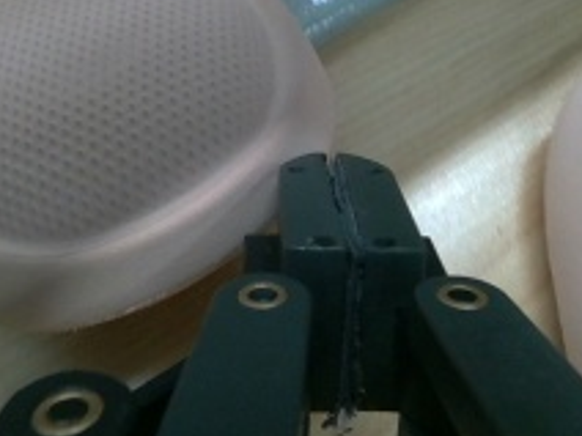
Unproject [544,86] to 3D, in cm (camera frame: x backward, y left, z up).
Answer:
(-15.1, -6.5, 3.4)

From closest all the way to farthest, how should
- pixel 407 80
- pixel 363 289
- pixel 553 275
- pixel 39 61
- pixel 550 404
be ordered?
pixel 550 404 < pixel 363 289 < pixel 39 61 < pixel 553 275 < pixel 407 80

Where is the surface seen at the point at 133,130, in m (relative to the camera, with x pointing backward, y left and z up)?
(-0.103, 0.027, 0.015)

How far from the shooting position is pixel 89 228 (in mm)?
99

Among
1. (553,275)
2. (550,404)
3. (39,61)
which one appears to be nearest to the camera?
(550,404)

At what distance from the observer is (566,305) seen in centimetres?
11.9

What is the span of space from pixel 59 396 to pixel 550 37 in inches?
5.90

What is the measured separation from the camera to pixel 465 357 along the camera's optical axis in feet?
0.209

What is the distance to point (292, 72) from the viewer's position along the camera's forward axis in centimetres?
10.6

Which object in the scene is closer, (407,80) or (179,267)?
(179,267)

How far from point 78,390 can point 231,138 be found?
0.165ft

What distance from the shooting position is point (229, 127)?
0.326 ft

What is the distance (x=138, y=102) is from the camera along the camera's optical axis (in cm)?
10.4

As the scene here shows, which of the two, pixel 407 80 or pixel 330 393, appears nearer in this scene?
pixel 330 393

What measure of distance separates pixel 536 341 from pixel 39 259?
2.95 inches

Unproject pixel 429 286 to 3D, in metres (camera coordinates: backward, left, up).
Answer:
(-0.078, -0.018, -0.009)

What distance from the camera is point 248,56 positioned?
10.6cm

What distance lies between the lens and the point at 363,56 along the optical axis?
15.4 cm

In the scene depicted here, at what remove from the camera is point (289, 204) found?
9.2 cm

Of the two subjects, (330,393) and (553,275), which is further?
(553,275)

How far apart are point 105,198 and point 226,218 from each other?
0.021 m
